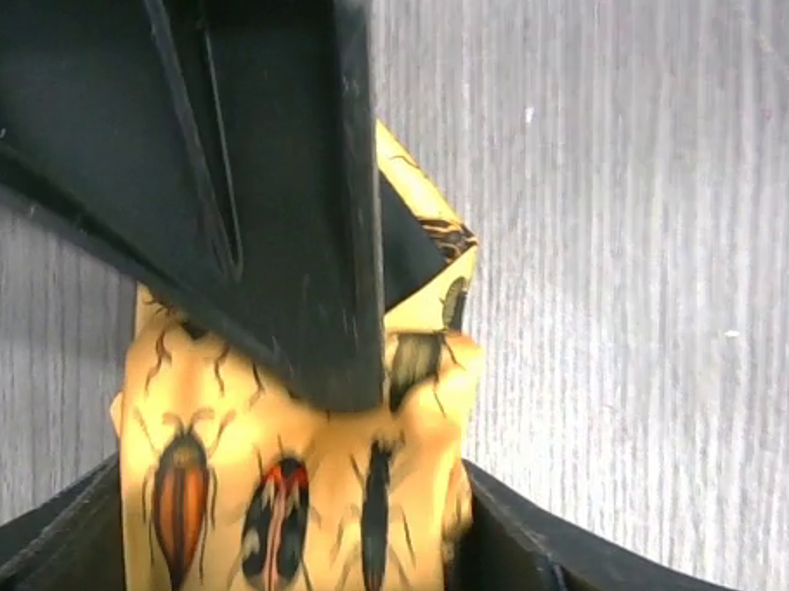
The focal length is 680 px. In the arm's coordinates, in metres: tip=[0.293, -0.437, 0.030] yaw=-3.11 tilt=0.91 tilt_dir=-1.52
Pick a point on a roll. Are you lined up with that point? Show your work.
Roll: pixel (283, 524)
Spot straight below the gripper: (295, 471)
Error right in the image ≈ -0.001 m
Error up in the image ≈ -0.005 m
Image right, in the arm's axes = (cos(yaw), sin(yaw)) = (cos(-3.11), sin(-3.11)) = (-1.000, -0.032)
Image up, in the arm's axes = (-sin(yaw), cos(yaw)) = (0.032, -1.000)
Move = error right × image right + error up × image up = -0.001 × (-1.000, -0.032) + (-0.005) × (0.032, -1.000) = (0.001, 0.005) m
Goal = tip + move = (0.293, -0.437) + (0.001, 0.005) = (0.294, -0.432) m
Length of the move = √(0.001² + 0.005²) = 0.005 m
Lined up (within 0.02 m)? 0.005 < 0.02, so yes
